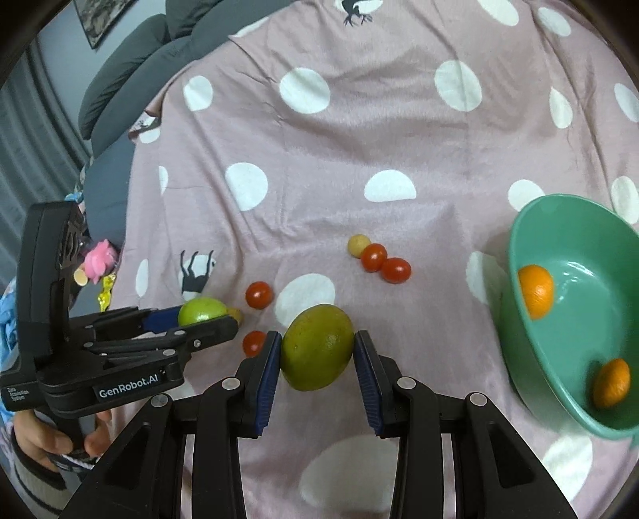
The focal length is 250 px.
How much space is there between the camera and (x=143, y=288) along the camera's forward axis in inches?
14.44

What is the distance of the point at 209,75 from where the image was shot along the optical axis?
0.875 feet

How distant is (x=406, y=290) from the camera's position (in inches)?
8.79

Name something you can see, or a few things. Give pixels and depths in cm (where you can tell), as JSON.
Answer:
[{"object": "yellow fruit", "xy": [358, 244], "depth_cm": 26.1}, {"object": "bowl", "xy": [530, 338]}, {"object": "yellow-green fruit", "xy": [318, 351], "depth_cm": 10.9}]

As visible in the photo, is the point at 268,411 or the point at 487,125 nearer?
the point at 268,411

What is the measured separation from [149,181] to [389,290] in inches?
18.51

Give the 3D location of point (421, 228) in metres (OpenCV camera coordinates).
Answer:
(0.112, -0.048, 0.248)

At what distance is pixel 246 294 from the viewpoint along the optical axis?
269 mm

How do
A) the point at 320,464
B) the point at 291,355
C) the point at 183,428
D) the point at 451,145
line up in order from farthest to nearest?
the point at 451,145
the point at 320,464
the point at 291,355
the point at 183,428

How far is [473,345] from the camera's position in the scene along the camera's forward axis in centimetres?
14.4

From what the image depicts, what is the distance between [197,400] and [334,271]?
0.22 metres

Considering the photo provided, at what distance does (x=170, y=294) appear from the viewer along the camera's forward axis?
1.045 feet

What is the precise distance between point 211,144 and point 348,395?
1.213 ft

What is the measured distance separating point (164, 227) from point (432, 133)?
43.3cm

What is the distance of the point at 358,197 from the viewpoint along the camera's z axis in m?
0.30

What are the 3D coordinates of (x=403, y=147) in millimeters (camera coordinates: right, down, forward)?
(112, -165, 279)

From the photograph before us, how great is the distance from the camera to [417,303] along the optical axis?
0.680 feet

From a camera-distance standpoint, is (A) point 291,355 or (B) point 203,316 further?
(B) point 203,316
